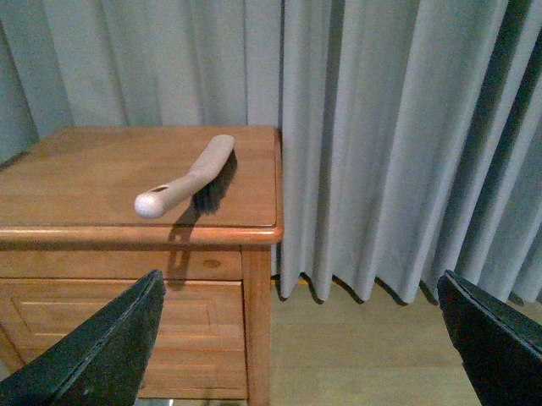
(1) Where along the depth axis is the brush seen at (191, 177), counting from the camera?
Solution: 38.6 centimeters.
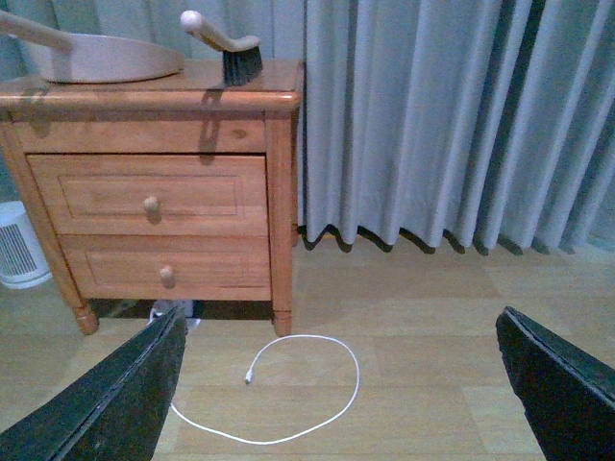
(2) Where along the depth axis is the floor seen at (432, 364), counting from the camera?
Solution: 78.8 centimeters.
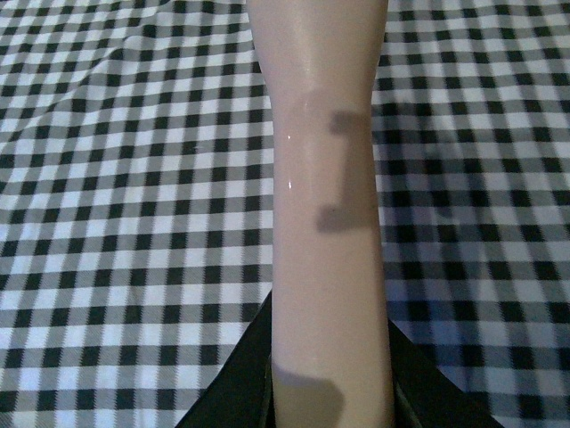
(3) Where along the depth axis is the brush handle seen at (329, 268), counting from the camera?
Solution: 7.0 centimeters.
